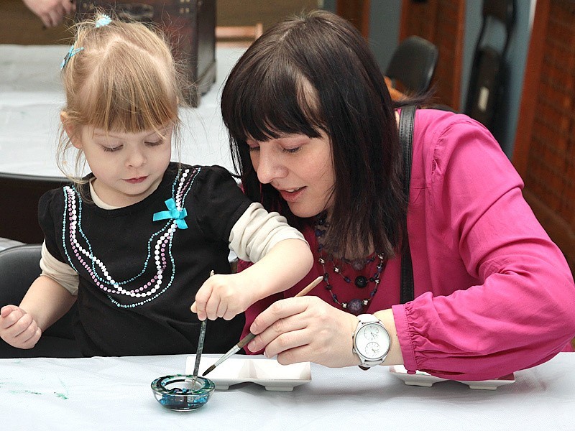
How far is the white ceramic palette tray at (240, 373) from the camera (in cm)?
145.7
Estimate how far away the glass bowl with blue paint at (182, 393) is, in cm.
138.0
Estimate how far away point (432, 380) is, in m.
1.46
